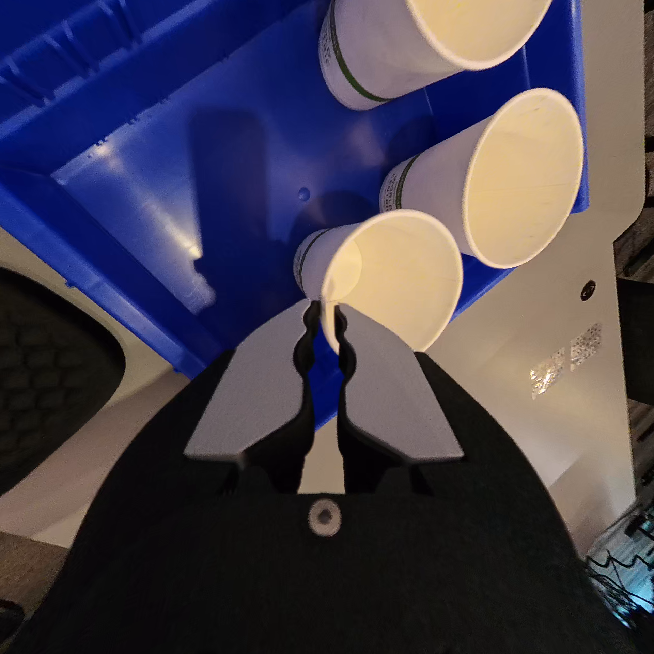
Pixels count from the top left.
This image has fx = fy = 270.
Input: How far is pixel (77, 548) from me, looking through this camera? Tell me briefly.
Output: 1.9 inches.
Input: Compared with pixel (50, 232), is pixel (650, 61) farther from the camera? Reply YES or NO.
Output: YES
Input: How big is the depth gap between pixel (506, 408) and pixel (358, 5)? Answer in a sentence.
Output: Pixel (506, 408) is 14.3 inches farther back.
Input: Straight-line distance, pixel (50, 232) to pixel (506, 408)? Answer in a sentence.
Output: I get 24.2 inches.
Input: how far behind pixel (155, 434), depth-wise, is pixel (104, 163)? Tell me briefly.
Output: Looks like 4.1 inches.
